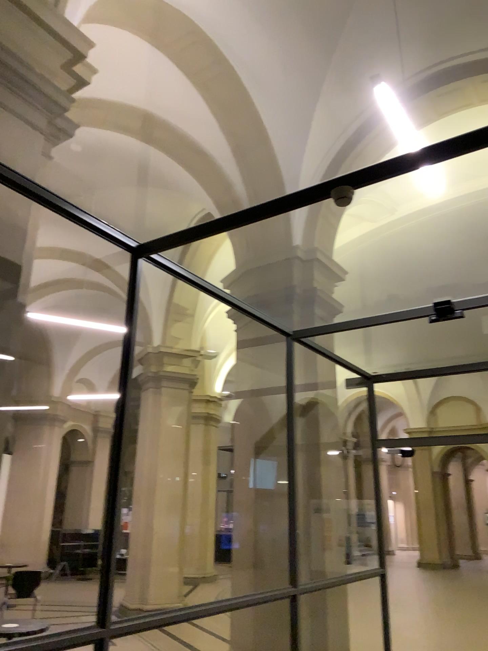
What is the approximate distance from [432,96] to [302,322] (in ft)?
8.81

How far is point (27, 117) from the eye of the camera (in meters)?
2.32

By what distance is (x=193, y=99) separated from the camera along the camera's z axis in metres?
2.20

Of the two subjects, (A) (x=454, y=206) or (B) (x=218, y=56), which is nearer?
(B) (x=218, y=56)

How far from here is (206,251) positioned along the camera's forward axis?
3648 millimetres

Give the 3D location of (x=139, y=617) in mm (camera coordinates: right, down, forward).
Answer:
(-549, 1591, 2877)

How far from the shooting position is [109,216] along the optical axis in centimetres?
314

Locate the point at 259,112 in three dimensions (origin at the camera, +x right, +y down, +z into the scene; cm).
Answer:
(7, -86, 225)

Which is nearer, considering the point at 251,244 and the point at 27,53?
the point at 27,53

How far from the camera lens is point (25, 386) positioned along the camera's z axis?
3.19 metres

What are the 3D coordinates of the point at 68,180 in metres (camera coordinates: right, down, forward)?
(-0.93, -0.73, 2.87)

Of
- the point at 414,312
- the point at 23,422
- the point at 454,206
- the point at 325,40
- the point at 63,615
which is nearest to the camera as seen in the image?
the point at 325,40

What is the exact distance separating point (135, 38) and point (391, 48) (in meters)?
0.91

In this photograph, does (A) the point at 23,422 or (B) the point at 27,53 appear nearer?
(B) the point at 27,53

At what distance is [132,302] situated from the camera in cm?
325

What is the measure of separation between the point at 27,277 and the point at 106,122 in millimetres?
1197

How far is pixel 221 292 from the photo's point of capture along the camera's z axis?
4066mm

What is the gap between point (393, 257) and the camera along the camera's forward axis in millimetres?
3498

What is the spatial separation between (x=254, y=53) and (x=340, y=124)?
527 millimetres

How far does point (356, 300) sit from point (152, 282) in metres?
1.62

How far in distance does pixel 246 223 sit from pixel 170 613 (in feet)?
7.35

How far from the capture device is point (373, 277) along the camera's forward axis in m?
3.81

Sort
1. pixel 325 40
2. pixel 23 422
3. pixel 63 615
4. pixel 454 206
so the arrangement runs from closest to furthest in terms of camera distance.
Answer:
pixel 325 40
pixel 63 615
pixel 454 206
pixel 23 422
